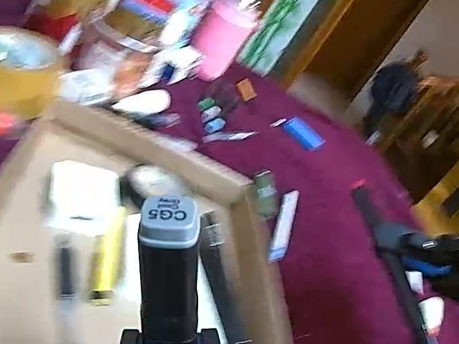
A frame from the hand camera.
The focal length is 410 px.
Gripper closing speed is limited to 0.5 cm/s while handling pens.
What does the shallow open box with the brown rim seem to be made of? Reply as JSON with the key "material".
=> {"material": "cardboard"}
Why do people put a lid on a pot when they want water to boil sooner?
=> The lid keeps heat and steam in, so the water warms up faster.
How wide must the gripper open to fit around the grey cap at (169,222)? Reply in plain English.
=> It's about 0.6 inches across.
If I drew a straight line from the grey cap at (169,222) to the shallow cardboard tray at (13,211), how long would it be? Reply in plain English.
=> Somewhere around 8.6 inches.
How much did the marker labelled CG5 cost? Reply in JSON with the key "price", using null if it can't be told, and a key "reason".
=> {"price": null, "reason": "The photo doesn't show what the marker cost."}
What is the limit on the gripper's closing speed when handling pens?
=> 0.5 cm/s
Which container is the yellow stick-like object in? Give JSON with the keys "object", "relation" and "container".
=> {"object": "yellow stick-like object", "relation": "in", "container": "open box"}
